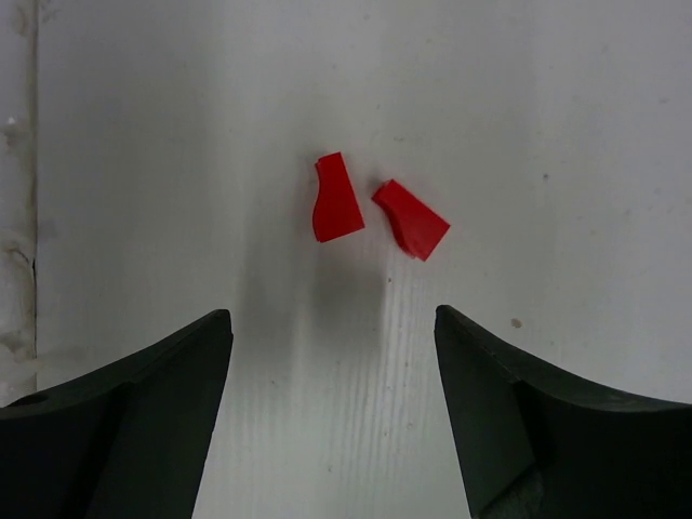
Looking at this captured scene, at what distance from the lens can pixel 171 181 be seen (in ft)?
0.558

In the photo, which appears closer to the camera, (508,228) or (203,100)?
(203,100)

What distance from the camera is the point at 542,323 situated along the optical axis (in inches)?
8.06

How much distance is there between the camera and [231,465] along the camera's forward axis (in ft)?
0.603

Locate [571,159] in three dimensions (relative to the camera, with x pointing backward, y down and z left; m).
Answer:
(-0.200, -0.049, -0.105)

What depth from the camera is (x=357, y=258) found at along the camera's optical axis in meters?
0.186

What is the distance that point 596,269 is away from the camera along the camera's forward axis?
0.681 ft

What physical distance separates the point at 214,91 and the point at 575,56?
0.164 metres

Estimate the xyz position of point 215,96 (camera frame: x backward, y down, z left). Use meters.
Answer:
(-0.171, -0.067, 0.053)

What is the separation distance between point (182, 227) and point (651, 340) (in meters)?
0.233

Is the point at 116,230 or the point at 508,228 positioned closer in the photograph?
the point at 116,230

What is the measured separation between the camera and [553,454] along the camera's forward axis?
2.52 inches

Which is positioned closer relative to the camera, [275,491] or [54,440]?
[54,440]

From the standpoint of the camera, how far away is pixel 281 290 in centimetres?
18.1

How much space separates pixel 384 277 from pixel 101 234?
117mm

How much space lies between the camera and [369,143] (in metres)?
0.183

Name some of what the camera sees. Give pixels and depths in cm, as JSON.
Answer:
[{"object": "bare table", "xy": [541, 131], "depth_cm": 19.6}]

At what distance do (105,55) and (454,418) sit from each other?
180mm
